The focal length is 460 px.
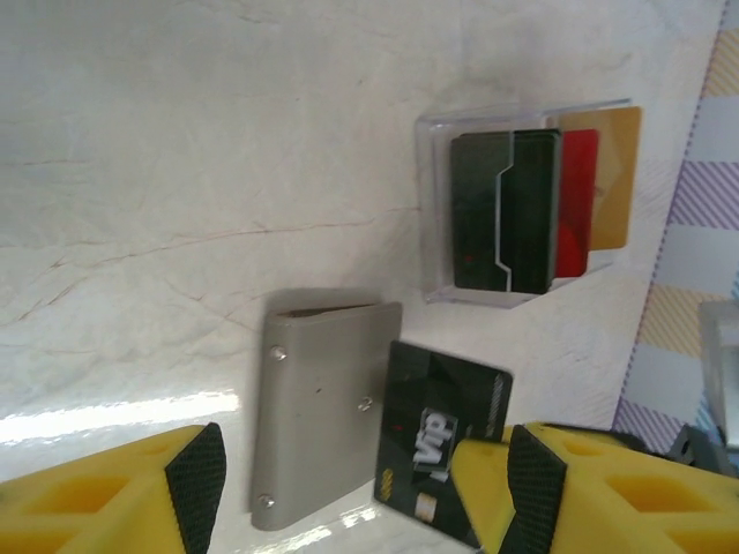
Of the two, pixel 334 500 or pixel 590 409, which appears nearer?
pixel 334 500

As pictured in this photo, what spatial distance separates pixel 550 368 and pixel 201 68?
0.39 metres

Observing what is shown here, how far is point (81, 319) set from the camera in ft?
0.50

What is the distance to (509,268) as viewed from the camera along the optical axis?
25.1 cm

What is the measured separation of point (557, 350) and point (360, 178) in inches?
11.79

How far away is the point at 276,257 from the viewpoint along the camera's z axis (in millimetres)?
198

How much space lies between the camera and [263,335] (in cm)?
20.2

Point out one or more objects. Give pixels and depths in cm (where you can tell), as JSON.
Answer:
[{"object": "clear tray", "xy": [434, 209]}, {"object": "black credit card", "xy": [446, 431], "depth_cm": 19.4}, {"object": "holder", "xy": [318, 404], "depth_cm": 21.2}]

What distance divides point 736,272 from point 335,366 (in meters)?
0.62

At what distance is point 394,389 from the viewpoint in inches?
8.11

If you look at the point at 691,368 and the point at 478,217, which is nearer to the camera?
the point at 478,217

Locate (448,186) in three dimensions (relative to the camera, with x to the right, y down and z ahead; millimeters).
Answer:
(49, -53, 262)

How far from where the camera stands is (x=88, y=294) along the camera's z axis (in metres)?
0.15

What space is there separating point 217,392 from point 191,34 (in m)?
0.14

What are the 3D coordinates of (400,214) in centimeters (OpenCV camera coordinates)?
(2.0, -3.5, 24.4)

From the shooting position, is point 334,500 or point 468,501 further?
point 334,500

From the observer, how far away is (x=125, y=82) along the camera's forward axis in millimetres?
145

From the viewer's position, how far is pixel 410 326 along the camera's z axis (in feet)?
0.89
